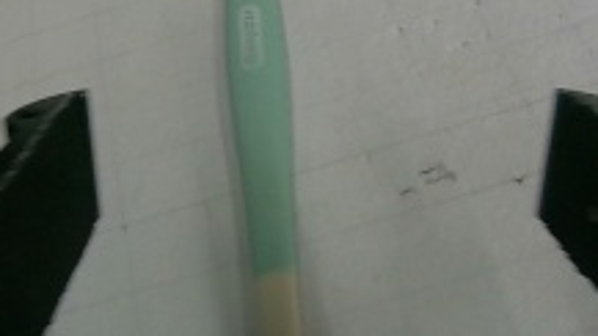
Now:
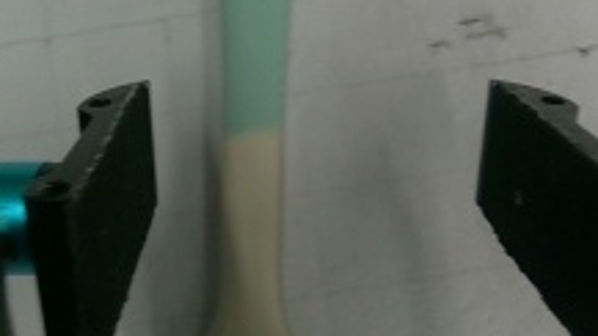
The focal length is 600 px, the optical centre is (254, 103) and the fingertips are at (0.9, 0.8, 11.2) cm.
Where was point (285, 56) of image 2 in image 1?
[293, 215]
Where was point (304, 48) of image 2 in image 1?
[307, 208]
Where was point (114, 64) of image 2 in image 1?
[171, 237]
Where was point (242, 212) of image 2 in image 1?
[271, 334]
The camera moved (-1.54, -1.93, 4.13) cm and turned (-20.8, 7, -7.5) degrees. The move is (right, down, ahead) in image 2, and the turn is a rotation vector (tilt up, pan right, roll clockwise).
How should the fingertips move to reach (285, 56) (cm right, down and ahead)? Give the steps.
Same point in image 1: (293, 215)
Lens distortion: small
Without the rotation = (293, 215) rotated by (20.8, -7, 7.5) degrees = (218, -6)
Parallax in x = 218 - 285 = -67 px
Pixels from centre = 218 - 254 = -36 px
Depth = (focal length * move right - pixels from centre * move ahead) / parallax = (600 * (-1.54) - (-36) * 4.13) / (-67) = (-924 - (-148.68)) / (-67) = -775.32 / (-67) = 11.6 cm
Right of the camera = (x - centre x) * depth / focal length = (285 - 254) * 11.6 / 600 = 0.6 cm
Down from the camera = (y - centre y) * depth / focal length = (56 - 103) * 11.6 / 600 = -0.9 cm
Offset = (right, down, depth) - fingertips = (0.6, -0.9, 11.6) - (0.9, 0.8, 11.2) = (-0.3, -1.7, 0.4) cm
Between the fingers? maybe
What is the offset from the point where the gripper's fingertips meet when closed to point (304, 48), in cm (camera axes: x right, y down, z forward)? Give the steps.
Same point in image 1: (307, 208)
Lens distortion: small
Without the rotation = (307, 208) rotated by (20.8, -7, 7.5) degrees = (233, -11)
Parallax in x = 233 - 304 = -71 px
Pixels from centre = 233 - 254 = -21 px
Depth = (focal length * move right - pixels from centre * move ahead) / parallax = (600 * (-1.54) - (-21) * 4.13) / (-71) = (-924 - (-86.73)) / (-71) = -837.27 / (-71) = 11.8 cm
Right of the camera = (x - centre x) * depth / focal length = (304 - 254) * 11.8 / 600 = 1.0 cm
Down from the camera = (y - centre y) * depth / focal length = (48 - 103) * 11.8 / 600 = -1.1 cm
Offset = (right, down, depth) - fingertips = (1.0, -1.1, 11.8) - (0.9, 0.8, 11.2) = (0.1, -1.9, 0.6) cm
Between the fingers? maybe
